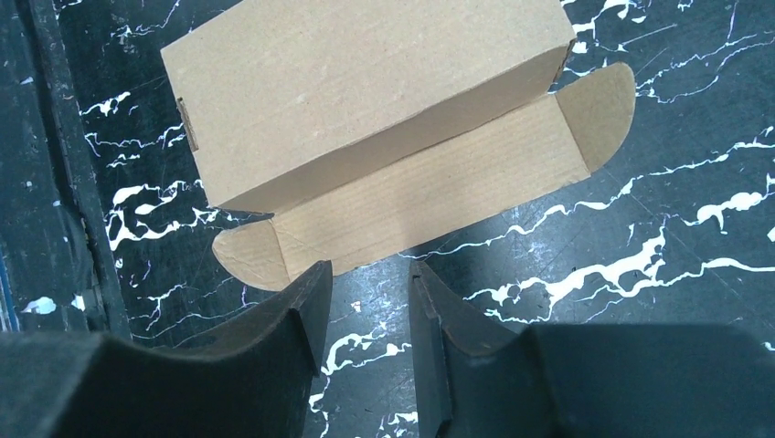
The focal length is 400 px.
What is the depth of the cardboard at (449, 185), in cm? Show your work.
True span ≈ 22.1 cm
Edges: (237, 277), (633, 106)
Span in pixels = √((633 - 237)² + (277 - 106)²) = 431 px
Depth = focal length · true span / span in pixels = 400 · 22.1 / 431 = 20.5 cm
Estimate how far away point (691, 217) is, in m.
0.195
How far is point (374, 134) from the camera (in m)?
0.177
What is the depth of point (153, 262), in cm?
26.5
